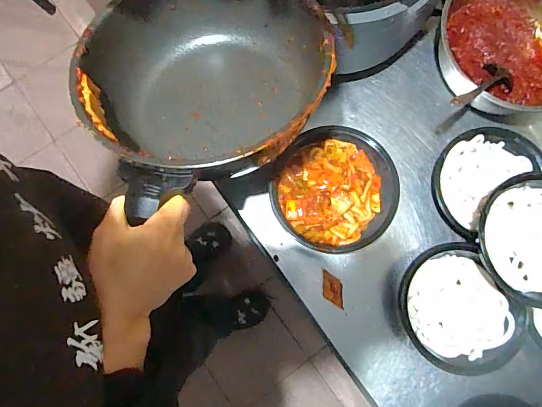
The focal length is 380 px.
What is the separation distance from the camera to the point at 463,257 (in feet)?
1.804

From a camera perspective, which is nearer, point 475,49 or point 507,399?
point 507,399

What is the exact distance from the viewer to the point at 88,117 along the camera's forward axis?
381 millimetres

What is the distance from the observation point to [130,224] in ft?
1.076

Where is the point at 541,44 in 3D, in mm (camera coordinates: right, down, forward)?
(455, -267, 620)

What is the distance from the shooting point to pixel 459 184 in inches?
22.21

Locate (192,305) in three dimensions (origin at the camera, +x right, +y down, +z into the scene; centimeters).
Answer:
(-27.0, 35.0, 131.2)

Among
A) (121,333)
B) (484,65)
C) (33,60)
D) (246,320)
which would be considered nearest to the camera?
(121,333)

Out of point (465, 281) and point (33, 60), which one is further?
point (33, 60)

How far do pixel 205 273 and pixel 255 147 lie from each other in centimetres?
109.6

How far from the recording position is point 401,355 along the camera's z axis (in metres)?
0.553

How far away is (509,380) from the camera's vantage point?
542 millimetres

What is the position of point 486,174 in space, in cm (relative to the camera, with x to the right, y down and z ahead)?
(32.4, -4.4, 55.9)

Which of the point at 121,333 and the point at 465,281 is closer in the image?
the point at 121,333

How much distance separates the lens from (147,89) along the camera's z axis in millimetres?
533

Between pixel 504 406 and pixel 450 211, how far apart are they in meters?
0.294

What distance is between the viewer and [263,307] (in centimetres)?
131.9

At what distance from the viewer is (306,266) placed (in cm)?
58.7

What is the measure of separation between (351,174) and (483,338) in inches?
11.75

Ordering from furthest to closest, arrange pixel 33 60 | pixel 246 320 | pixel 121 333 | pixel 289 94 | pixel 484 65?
pixel 33 60
pixel 246 320
pixel 484 65
pixel 289 94
pixel 121 333

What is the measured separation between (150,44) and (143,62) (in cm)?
2.5

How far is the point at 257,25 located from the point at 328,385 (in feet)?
4.128

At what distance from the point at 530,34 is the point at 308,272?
54.3 cm
